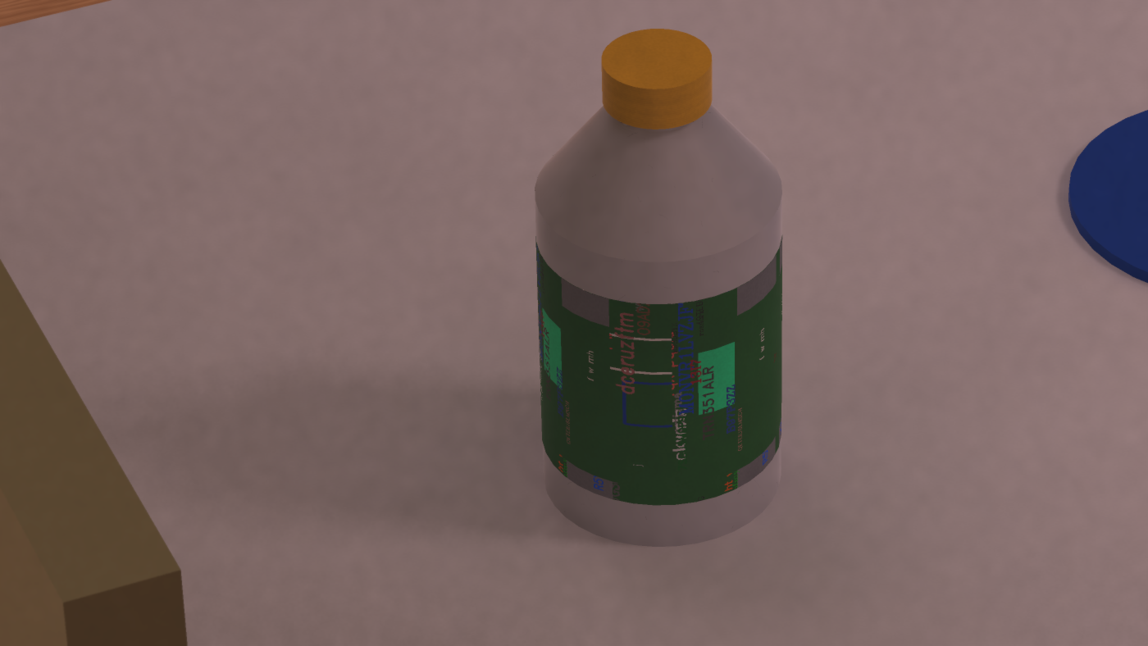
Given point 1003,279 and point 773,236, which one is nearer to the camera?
point 773,236

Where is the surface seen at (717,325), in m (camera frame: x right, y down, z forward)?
(0.039, 0.001, 1.349)

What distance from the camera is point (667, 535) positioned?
1.388 metres

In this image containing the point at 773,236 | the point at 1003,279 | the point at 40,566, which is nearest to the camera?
the point at 40,566

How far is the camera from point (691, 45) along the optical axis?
4.392 ft

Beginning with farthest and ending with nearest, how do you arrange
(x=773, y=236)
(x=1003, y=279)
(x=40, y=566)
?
1. (x=1003, y=279)
2. (x=773, y=236)
3. (x=40, y=566)

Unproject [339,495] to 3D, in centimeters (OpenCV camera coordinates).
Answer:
(-6.7, 4.9, 141.2)

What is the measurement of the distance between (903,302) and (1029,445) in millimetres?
79

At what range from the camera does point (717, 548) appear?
1.389 metres

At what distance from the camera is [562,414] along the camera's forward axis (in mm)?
1380

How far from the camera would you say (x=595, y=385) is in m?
1.363

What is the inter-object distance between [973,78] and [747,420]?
244 millimetres

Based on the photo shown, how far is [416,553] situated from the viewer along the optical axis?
1390mm

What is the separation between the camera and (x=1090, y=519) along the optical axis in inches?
54.97

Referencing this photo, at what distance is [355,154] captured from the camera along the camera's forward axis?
5.093ft

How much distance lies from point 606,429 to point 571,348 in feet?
0.085

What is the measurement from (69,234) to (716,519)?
25.0 centimetres

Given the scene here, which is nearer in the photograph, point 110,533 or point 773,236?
point 110,533

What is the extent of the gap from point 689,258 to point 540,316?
61 mm

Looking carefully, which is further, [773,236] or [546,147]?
[546,147]

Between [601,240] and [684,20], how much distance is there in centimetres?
28.7

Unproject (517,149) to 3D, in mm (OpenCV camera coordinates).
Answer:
(-18, -55, 1553)

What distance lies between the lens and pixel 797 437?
4.691 ft
